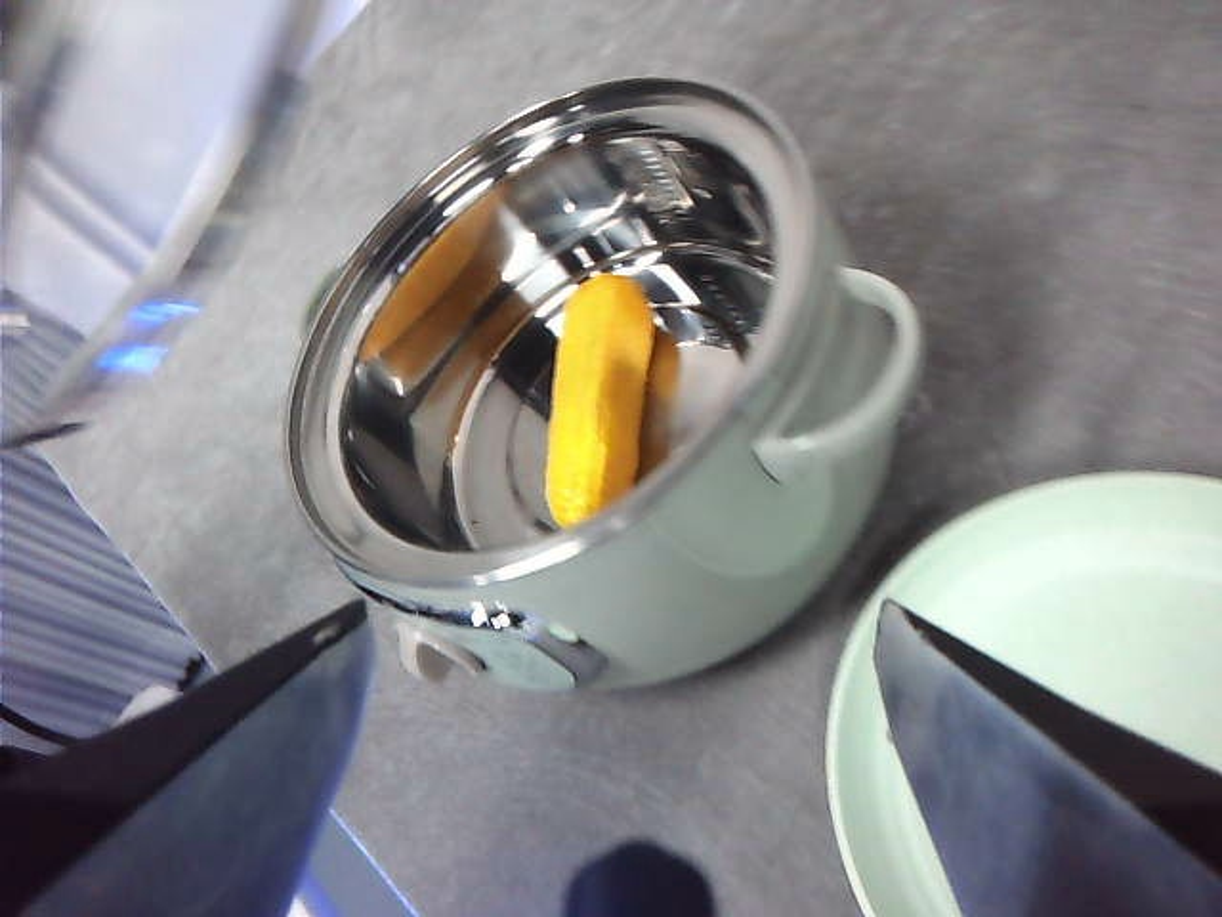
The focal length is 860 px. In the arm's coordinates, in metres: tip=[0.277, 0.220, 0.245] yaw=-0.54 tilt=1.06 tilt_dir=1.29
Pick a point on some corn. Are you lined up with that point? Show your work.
Corn: at (596, 400)
Where the gripper would land if lowered vertically: (881, 882)
Offset right in the image ~ -0.077 m
Offset up in the image ~ 0.179 m
Image right, in the arm's axes = (cos(yaw), sin(yaw)) = (cos(-0.54), sin(-0.54)) = (0.858, -0.514)
Image up, in the arm's axes = (-sin(yaw), cos(yaw)) = (0.514, 0.858)
Move = offset right * image right + offset up * image up = -0.077 * (0.858, -0.514) + 0.179 * (0.514, 0.858) = (0.026, 0.193) m
Target = tip + move = (0.277, 0.220) + (0.026, 0.193) = (0.303, 0.413) m
Distance to move = sqrt(0.026**2 + 0.193**2) = 0.195 m
Lined up (within 0.02 m)? 0.195 >= 0.02, so no
